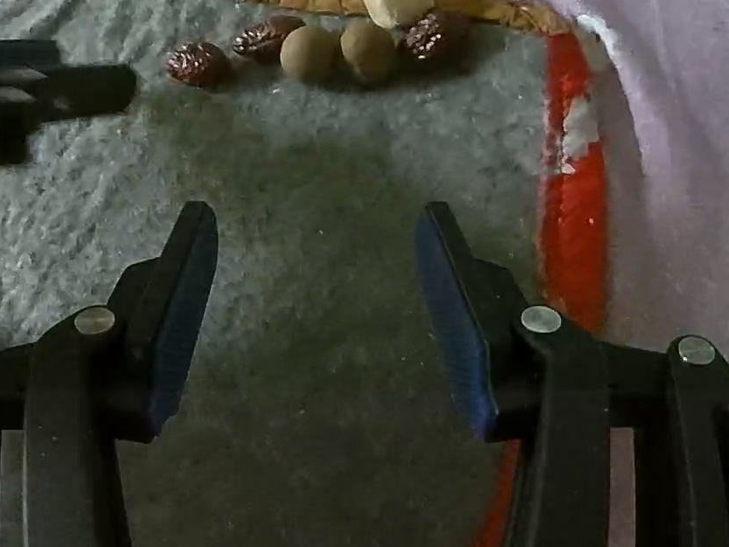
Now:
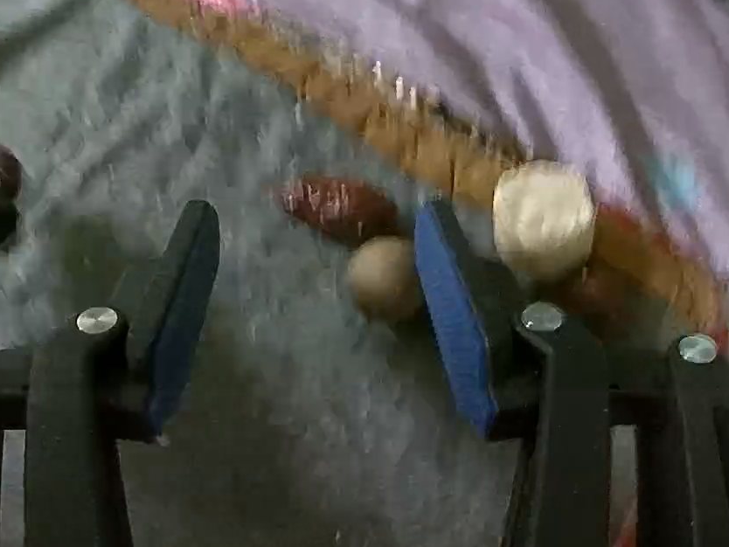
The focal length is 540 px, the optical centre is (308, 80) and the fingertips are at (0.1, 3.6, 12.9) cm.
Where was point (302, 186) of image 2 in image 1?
[245, 35]
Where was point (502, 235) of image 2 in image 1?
[370, 12]
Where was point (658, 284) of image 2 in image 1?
[493, 15]
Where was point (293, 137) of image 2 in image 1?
[237, 19]
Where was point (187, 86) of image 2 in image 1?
[164, 18]
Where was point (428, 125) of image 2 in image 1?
out of view
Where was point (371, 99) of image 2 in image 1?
out of view
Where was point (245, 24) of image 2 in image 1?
out of view
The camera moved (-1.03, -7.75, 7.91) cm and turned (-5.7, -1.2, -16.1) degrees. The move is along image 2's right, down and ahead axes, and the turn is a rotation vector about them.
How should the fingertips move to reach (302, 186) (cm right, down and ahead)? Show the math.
In image 1: (245, 35)
Lens distortion: small
Without the rotation = (245, 35) rotated by (5.7, 1.2, 16.1) degrees = (278, -33)
Shift in y = -33 - 186 = -219 px
Pixels from centre = -33 - 80 = -113 px
Depth = (focal length * move down - pixels from centre * move ahead) / shift = (540 * (-7.75) - (-113) * 7.91) / (-219) = (-4185 - (-893.83)) / (-219) = -3291.17 / (-219) = 15.0 cm
Right of the camera = (x - centre x) * depth / focal length = (302 - 308) * 15.0 / 540 = -0.2 cm
Down from the camera = (y - centre y) * depth / focal length = (186 - 80) * 15.0 / 540 = 2.9 cm
Offset = (right, down, depth) - fingertips = (-0.2, 2.9, 15.0) - (0.1, 3.6, 12.9) = (-0.3, -0.7, 2.1) cm
Is that point where the fingertips would close? no
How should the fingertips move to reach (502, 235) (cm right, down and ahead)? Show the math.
In image 1: (370, 12)
Lens distortion: noticeable, but triangulation still works here
Without the rotation = (370, 12) rotated by (5.7, 1.2, 16.1) degrees = (407, -21)
Shift in y = -21 - 235 = -256 px
Pixels from centre = -21 - 80 = -101 px
Depth = (focal length * move down - pixels from centre * move ahead) / shift = (540 * (-7.75) - (-101) * 7.91) / (-256) = (-4185 - (-798.91)) / (-256) = -3386.09 / (-256) = 13.2 cm
Right of the camera: about 5.1 cm
Down from the camera: about 4.1 cm
Offset = (right, down, depth) - fingertips = (5.1, 4.1, 13.2) - (0.1, 3.6, 12.9) = (5.0, 0.5, 0.3) cm
Is that point where the fingertips would close? no
